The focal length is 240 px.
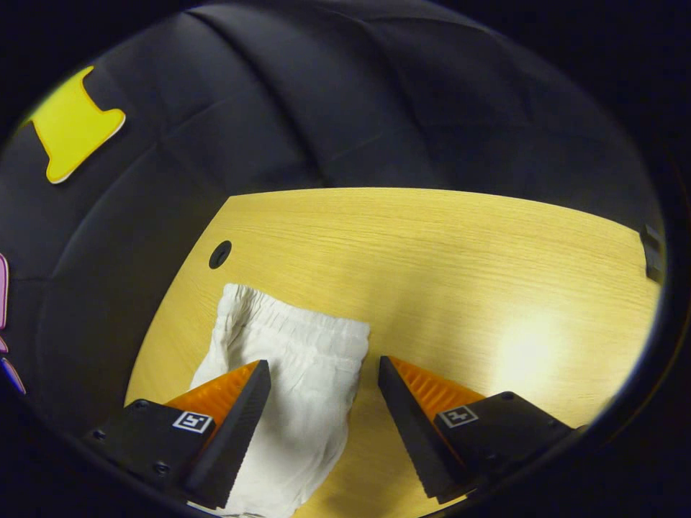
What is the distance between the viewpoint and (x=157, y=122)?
25.2 centimetres

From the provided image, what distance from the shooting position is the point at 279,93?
15.27 inches

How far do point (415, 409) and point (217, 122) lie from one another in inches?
23.70

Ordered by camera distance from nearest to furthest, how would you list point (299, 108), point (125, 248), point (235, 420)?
point (235, 420) < point (125, 248) < point (299, 108)

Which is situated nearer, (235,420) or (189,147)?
(235,420)

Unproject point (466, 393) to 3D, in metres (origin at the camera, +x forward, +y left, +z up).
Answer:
(0.080, -0.059, -0.070)

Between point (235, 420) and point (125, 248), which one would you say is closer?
point (235, 420)

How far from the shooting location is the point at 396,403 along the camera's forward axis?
3.74 inches

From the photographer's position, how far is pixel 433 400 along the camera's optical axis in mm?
79

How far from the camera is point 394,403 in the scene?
9.9 cm

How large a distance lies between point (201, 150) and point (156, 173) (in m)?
0.121

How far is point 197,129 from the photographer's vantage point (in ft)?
1.121

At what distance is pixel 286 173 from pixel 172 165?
0.988 ft

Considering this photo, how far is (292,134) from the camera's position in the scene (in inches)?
19.28

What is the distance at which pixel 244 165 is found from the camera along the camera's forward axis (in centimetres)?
48.6

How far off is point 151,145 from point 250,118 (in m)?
0.245

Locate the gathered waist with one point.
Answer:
[296, 331]

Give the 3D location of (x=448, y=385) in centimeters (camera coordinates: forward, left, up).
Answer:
(9.0, -5.3, -7.0)

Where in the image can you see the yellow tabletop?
(468, 266)
